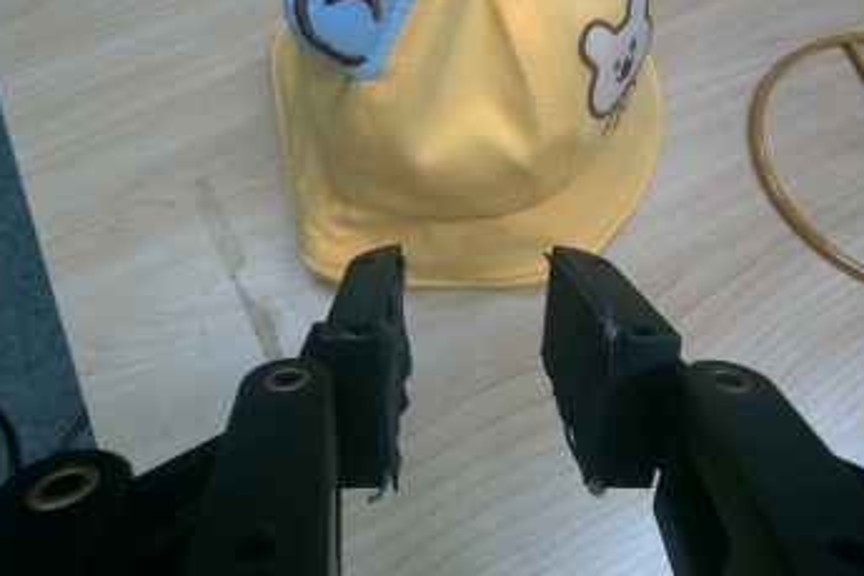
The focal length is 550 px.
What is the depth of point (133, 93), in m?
0.292
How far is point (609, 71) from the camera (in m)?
0.197
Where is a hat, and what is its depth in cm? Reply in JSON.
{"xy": [472, 126], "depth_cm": 19.0}
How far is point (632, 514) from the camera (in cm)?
21.5
